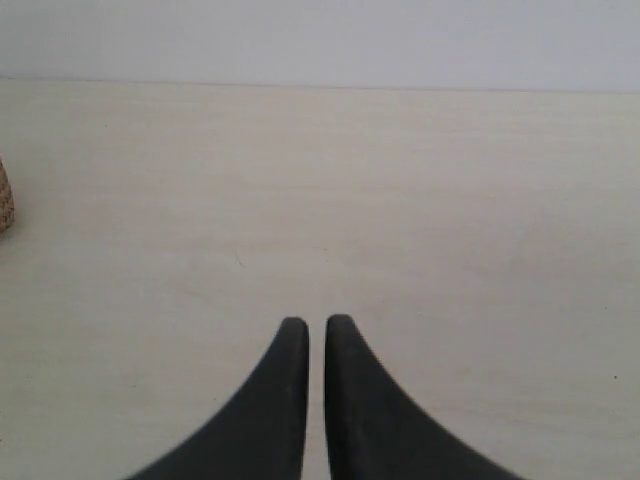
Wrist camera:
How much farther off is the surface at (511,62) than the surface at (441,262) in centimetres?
22.9
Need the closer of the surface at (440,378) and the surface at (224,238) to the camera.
surface at (440,378)
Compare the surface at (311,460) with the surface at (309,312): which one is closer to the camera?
surface at (311,460)
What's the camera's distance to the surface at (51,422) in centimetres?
28.7
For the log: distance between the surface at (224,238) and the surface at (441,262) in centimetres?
17.9
